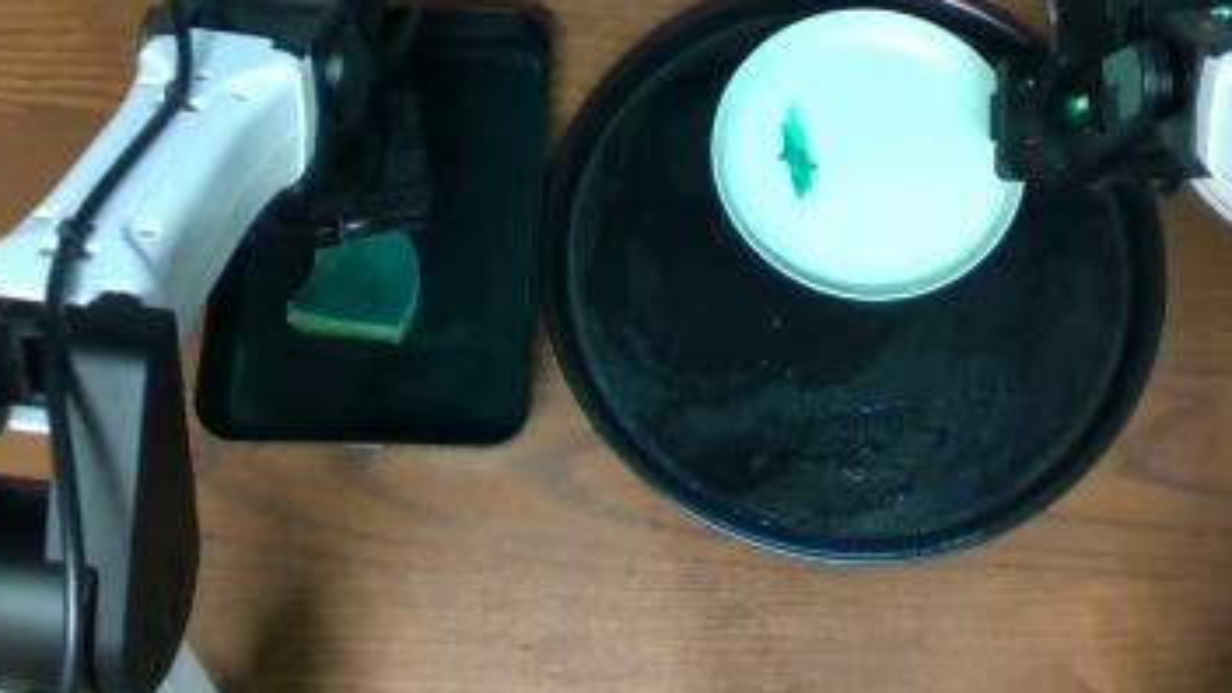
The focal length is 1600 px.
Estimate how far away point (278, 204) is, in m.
0.81
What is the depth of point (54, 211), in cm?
51.8
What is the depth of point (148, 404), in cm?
45.7
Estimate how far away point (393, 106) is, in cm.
82.8
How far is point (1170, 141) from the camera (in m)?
0.70
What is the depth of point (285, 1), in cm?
65.3
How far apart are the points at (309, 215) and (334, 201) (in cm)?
2.3
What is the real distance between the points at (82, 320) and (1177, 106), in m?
0.46
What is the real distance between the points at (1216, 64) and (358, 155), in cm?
38.7
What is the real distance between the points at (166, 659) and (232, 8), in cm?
26.4
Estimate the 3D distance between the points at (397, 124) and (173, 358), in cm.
36.4
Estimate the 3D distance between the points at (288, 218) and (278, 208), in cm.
0.8
